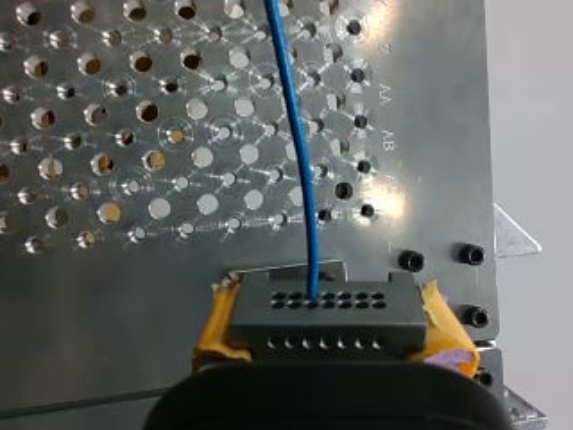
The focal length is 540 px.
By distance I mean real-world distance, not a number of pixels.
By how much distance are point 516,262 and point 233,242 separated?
14.7cm

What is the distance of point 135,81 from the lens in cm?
22.7

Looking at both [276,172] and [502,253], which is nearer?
[276,172]

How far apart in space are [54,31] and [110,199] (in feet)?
0.227

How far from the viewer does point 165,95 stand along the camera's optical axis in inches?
8.99

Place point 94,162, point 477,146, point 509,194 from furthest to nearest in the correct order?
point 509,194 > point 477,146 > point 94,162

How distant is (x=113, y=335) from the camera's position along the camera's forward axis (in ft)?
0.763

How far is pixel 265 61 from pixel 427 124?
0.077m

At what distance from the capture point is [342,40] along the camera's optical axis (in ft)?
0.775

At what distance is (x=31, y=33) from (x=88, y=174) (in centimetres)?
5.8

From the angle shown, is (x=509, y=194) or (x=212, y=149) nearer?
(x=212, y=149)

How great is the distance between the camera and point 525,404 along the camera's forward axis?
29.3 cm

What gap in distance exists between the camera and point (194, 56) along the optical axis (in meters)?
0.230

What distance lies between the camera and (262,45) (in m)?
0.232

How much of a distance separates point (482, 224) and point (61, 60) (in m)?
0.195

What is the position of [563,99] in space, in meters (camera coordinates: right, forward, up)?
(0.139, 0.267, 0.058)

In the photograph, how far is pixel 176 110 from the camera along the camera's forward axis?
229 millimetres

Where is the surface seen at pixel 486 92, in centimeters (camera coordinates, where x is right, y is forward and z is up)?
(9.2, 24.6, 5.6)

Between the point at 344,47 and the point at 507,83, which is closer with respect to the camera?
the point at 344,47

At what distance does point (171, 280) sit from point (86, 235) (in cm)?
3.9

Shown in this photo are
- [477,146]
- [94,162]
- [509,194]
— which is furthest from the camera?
[509,194]

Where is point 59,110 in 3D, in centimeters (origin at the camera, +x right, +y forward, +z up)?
(-9.0, 22.4, 4.2)

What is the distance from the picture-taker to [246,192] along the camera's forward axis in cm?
23.5
